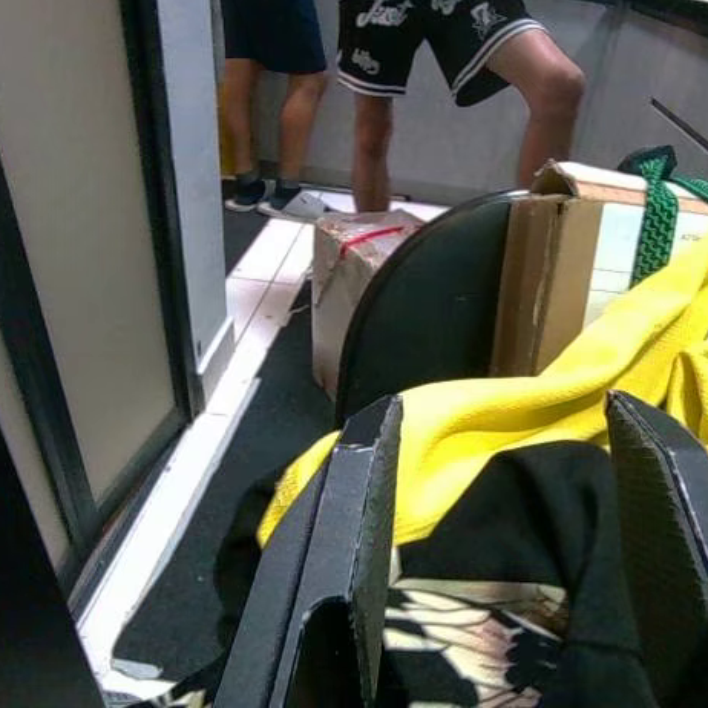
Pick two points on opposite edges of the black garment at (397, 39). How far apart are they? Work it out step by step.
Real span ≈ 31.2 cm
Edge pixels: (339, 37), (503, 44)
Span in pixels = √((503 − 339)² + (44 − 37)²) = 164 px
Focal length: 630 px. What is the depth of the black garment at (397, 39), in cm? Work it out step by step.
Distance = focal length × real span ÷ span in pixels = 630 × 31.2 ÷ 164 = 119.9 cm
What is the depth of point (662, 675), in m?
0.077
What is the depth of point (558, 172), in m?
0.315
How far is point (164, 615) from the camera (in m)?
0.818
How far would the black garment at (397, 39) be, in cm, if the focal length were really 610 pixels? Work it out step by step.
Distance = focal length × real span ÷ span in pixels = 610 × 31.2 ÷ 164 = 116.0 cm
